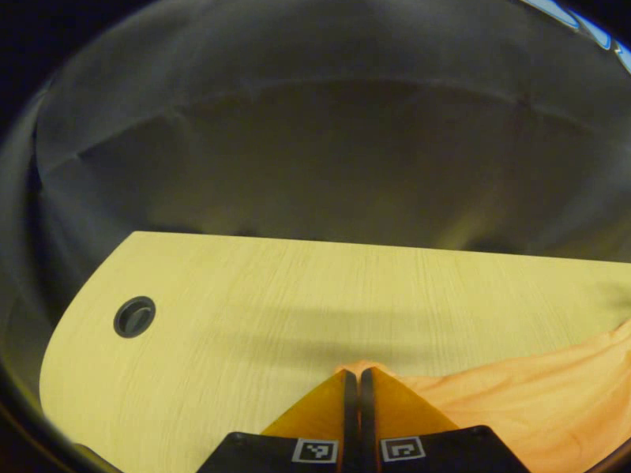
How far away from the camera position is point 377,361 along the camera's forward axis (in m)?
0.163

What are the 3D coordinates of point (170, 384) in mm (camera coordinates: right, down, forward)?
(-126, 130, 148)

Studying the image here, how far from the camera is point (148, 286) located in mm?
248

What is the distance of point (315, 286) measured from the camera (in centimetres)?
23.5

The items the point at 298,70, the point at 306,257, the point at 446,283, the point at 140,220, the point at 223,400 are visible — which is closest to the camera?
the point at 223,400

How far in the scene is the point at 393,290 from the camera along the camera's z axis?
22.2cm

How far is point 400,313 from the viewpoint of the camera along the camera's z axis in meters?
0.198

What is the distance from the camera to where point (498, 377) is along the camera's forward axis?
0.125 m

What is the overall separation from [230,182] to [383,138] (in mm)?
161

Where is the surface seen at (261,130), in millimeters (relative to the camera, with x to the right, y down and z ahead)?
(-53, -113, 216)

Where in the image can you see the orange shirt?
[543, 407]

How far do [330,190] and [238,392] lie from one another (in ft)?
0.711

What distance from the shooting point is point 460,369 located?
0.144 m

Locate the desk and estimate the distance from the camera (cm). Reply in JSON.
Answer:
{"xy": [227, 312], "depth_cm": 21.5}

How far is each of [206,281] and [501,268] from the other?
327 mm

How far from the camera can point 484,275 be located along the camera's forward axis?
222mm

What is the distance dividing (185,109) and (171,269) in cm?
20.4

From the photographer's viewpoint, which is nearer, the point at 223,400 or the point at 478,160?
the point at 223,400

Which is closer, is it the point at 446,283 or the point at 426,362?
the point at 426,362
